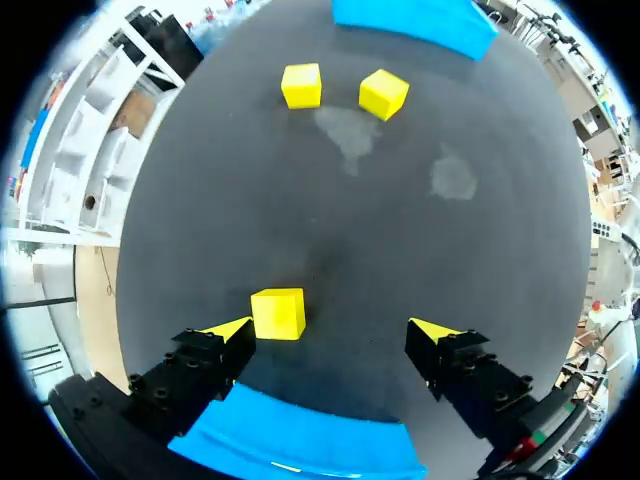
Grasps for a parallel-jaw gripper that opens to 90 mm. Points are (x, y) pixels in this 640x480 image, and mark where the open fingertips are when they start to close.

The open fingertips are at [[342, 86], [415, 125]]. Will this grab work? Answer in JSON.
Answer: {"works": true}

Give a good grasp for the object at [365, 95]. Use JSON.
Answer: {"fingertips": [[358, 86], [407, 115]]}

